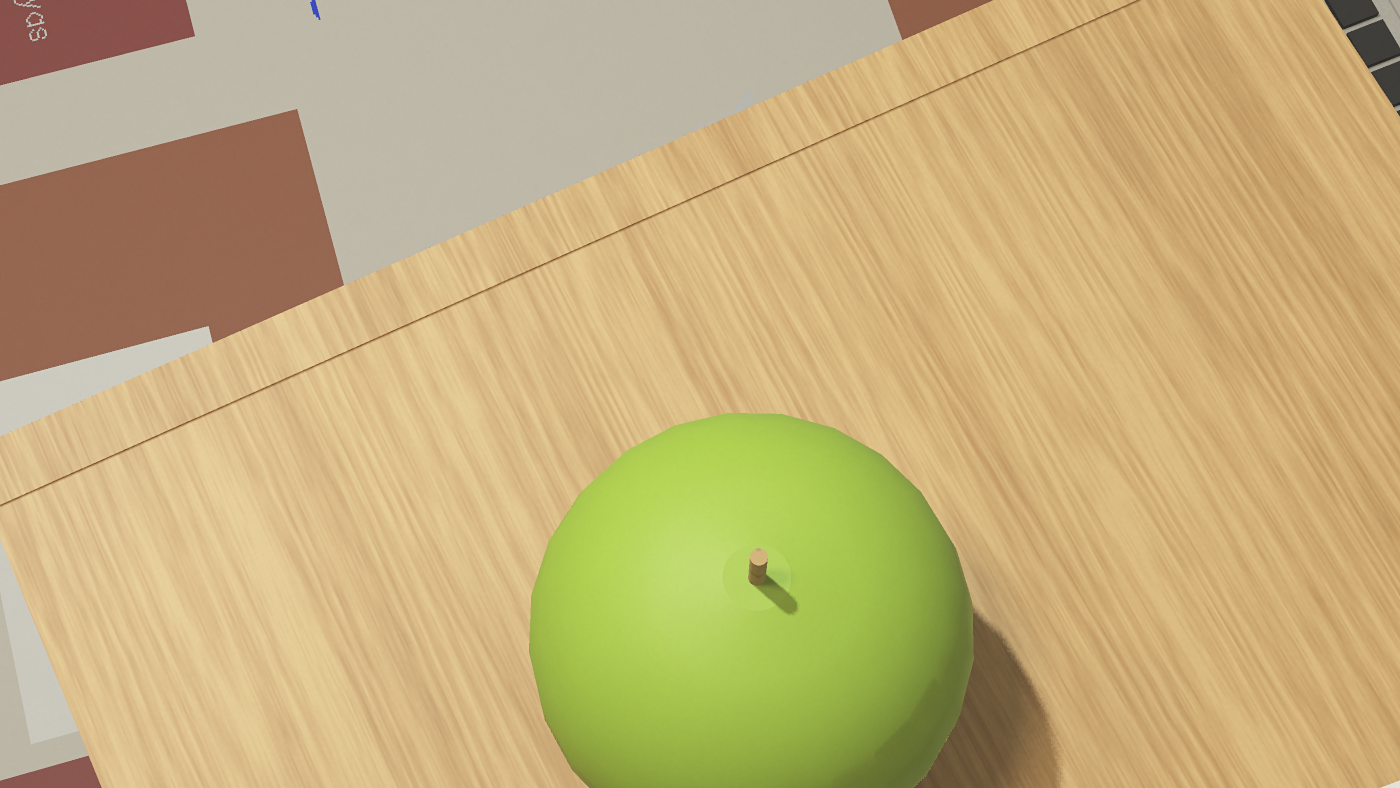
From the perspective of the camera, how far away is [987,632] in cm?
40.8

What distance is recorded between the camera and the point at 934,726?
35.7 centimetres

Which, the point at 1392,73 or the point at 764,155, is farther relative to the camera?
the point at 1392,73

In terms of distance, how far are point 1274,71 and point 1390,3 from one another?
559 mm

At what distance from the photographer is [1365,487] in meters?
0.417

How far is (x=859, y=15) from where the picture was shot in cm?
98.0

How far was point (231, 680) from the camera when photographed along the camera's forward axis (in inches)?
15.90

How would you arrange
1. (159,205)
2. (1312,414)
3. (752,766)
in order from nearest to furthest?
(752,766) < (1312,414) < (159,205)

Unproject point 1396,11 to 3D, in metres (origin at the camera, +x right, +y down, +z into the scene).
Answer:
(0.277, -0.152, 0.969)

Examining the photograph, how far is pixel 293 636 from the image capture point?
407mm

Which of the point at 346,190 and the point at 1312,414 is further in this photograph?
the point at 346,190

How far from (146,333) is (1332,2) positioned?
482 mm

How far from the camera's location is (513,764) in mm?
399

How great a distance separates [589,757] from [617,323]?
0.313 ft

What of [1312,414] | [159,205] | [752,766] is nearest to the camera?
[752,766]

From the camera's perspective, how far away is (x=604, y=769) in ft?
1.168

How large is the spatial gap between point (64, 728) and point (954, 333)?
0.542 m

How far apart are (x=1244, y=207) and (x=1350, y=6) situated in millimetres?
565

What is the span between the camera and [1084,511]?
0.415 meters

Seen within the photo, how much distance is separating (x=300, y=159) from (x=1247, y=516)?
0.607 meters

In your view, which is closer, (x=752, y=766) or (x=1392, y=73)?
(x=752, y=766)

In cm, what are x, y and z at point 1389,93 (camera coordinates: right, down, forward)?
(27.0, -11.7, 95.1)

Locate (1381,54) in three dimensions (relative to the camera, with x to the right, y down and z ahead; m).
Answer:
(0.268, -0.134, 0.957)
